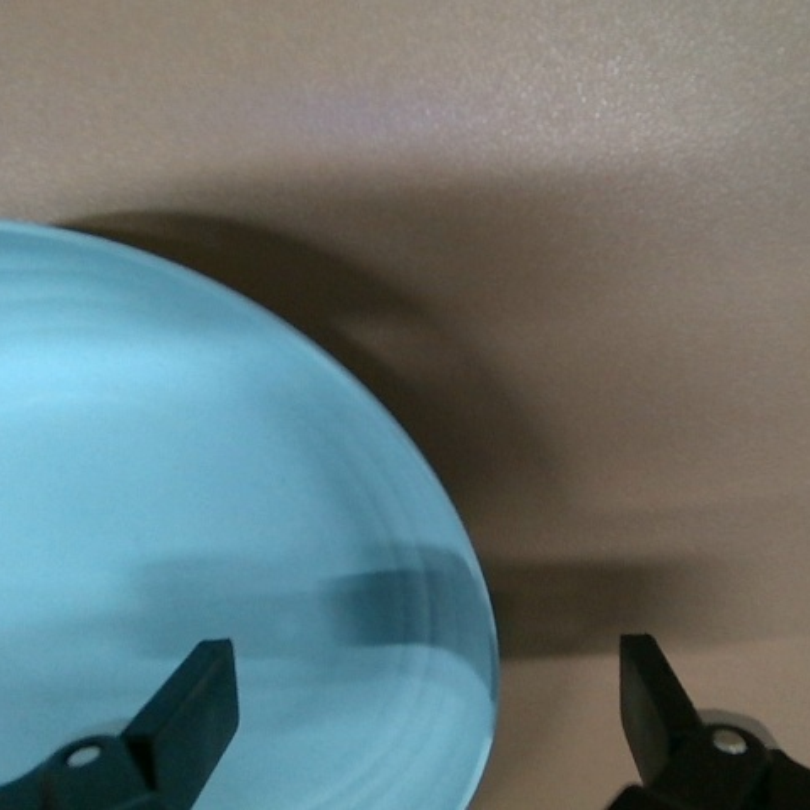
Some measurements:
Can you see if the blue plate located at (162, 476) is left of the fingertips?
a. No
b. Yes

b

